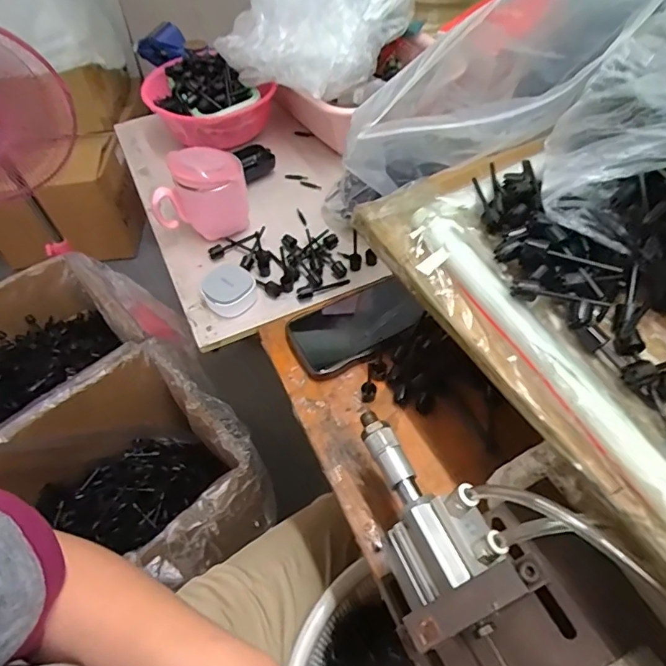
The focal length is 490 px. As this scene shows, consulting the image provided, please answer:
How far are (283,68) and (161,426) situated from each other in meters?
0.690

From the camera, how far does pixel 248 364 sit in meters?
1.248

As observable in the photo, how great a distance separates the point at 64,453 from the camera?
2.798 ft

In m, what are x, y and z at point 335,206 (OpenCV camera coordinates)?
(0.004, -0.161, 0.626)

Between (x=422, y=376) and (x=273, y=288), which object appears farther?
(x=273, y=288)

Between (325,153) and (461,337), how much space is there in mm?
489

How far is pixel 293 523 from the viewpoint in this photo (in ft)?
2.096

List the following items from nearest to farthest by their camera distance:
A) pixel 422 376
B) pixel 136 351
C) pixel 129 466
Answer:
1. pixel 422 376
2. pixel 136 351
3. pixel 129 466

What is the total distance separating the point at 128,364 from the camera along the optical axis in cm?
84.1

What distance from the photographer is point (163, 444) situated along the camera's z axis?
40.15 inches

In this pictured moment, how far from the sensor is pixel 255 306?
0.551 m

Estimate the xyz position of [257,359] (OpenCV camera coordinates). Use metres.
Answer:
(-0.190, 0.068, 1.247)

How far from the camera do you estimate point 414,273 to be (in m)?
0.381

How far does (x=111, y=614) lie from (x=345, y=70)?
593 mm

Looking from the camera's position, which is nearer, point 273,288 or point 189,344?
point 273,288

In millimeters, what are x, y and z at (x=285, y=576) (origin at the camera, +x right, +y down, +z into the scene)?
(-53, 269, 547)

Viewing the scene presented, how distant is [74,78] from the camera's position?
1.354m

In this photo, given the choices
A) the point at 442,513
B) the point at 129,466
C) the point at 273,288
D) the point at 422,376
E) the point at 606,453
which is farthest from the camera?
the point at 129,466

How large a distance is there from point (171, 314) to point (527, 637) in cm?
95.4

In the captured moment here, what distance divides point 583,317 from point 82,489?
892 millimetres

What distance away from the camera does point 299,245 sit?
0.592 metres

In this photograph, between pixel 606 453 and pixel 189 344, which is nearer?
pixel 606 453

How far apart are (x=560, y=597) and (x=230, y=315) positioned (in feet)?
1.280
